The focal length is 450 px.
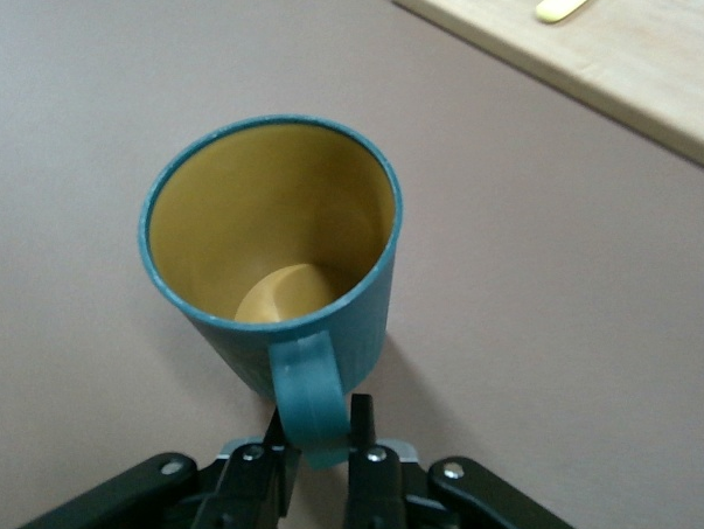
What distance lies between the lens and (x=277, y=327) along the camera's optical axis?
0.116 m

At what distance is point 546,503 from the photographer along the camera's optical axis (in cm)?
19.5

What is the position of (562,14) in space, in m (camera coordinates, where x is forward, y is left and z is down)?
(0.324, -0.152, -0.180)

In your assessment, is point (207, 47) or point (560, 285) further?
point (207, 47)

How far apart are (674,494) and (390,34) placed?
1.157ft

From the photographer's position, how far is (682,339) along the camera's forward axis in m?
0.224

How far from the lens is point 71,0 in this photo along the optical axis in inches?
17.60

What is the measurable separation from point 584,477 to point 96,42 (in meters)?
0.491

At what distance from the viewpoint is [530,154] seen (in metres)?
0.291

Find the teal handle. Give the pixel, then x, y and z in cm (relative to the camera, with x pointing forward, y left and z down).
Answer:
(308, 390), at (11.8, 1.1, 3.3)

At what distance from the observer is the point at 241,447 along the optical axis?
12.1 centimetres

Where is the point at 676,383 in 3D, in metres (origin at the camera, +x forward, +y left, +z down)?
(0.214, -0.155, 0.057)

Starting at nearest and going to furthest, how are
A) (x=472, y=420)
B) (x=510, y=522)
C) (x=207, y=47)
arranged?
(x=510, y=522), (x=472, y=420), (x=207, y=47)

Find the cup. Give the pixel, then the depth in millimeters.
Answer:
[269,227], 201 millimeters

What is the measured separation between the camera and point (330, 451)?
13.0 centimetres

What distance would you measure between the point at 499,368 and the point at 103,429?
204 mm

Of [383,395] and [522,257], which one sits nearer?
[383,395]

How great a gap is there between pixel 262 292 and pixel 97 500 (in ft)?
0.439

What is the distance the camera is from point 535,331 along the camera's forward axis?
0.767ft
